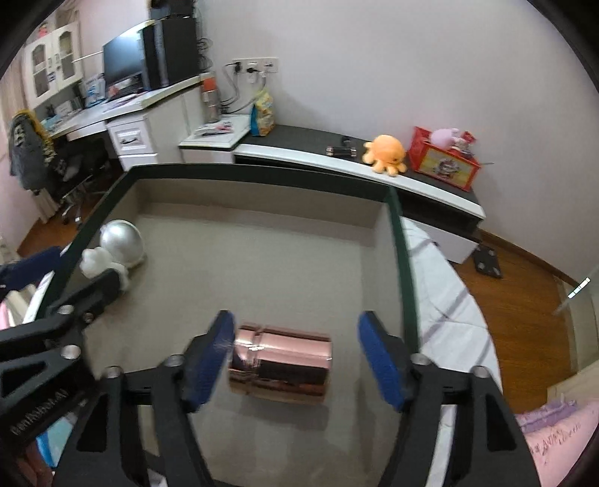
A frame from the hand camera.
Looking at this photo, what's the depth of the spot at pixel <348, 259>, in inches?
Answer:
Approximately 8.1 inches.
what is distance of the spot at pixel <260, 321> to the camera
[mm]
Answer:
Looks like 167 millimetres.
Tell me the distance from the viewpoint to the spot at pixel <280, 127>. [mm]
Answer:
Looks like 1083 millimetres.
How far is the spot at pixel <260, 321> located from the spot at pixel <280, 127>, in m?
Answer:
About 1.174 metres.
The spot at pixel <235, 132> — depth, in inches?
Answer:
It's 37.5 inches away.
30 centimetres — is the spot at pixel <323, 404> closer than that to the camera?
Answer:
yes
